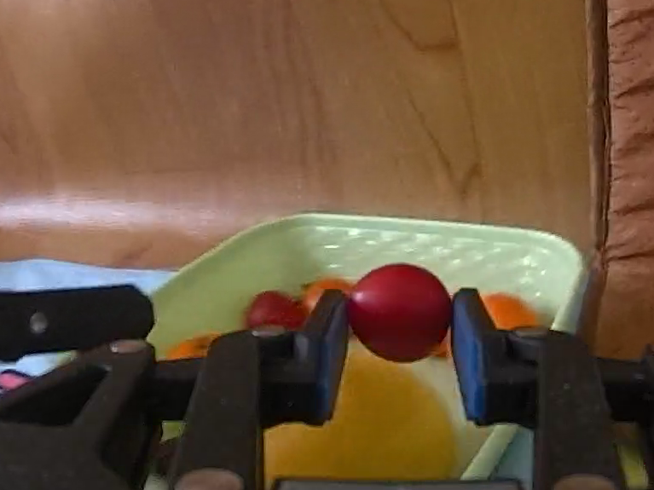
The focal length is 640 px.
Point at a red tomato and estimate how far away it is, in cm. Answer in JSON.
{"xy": [400, 305], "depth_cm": 13.6}
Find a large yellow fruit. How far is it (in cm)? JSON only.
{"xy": [390, 428], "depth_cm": 17.0}
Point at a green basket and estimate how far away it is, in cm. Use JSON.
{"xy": [537, 267], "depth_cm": 25.7}
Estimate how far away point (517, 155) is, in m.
0.366
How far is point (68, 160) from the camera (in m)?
0.472
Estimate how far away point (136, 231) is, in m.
0.452
